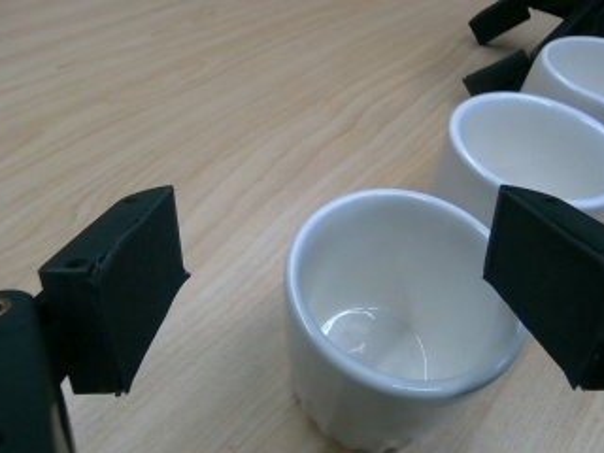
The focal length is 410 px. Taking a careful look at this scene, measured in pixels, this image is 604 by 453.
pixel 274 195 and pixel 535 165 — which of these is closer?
pixel 535 165

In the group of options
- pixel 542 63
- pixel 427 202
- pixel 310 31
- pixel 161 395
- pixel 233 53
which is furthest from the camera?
pixel 310 31

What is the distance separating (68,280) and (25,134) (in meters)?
0.227

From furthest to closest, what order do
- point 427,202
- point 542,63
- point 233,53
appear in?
point 233,53, point 542,63, point 427,202

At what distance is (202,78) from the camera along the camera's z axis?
290mm

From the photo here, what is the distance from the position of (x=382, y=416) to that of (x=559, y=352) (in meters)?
0.050

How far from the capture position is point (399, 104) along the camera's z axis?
27.9cm

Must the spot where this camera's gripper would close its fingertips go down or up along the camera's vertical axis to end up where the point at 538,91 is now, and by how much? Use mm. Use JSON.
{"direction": "up", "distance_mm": 62}

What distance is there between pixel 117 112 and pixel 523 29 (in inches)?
13.50

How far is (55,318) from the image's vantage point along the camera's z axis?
0.231ft

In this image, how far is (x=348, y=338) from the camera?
6.40 inches

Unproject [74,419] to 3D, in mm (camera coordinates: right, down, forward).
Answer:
(-81, 69, 147)

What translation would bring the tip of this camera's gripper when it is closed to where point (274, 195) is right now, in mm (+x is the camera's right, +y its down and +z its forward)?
(-21, -12, 112)

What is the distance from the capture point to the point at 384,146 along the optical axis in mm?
250

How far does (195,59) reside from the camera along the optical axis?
1.007ft

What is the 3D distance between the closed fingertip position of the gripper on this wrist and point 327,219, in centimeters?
1.9

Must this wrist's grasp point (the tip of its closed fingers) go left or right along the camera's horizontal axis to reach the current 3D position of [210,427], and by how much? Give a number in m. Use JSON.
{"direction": "left", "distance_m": 0.039}

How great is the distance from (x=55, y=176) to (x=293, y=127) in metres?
0.138

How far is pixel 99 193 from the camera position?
0.713ft

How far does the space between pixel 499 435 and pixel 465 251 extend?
0.249 feet

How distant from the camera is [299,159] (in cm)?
23.9

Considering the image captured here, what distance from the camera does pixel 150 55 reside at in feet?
1.008

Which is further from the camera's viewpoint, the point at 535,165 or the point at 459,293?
the point at 535,165

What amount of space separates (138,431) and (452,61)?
1.046 feet

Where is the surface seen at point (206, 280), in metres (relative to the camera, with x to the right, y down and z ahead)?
(-0.043, 0.024, 0.185)

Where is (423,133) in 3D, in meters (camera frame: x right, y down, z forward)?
(0.078, -0.060, 0.259)
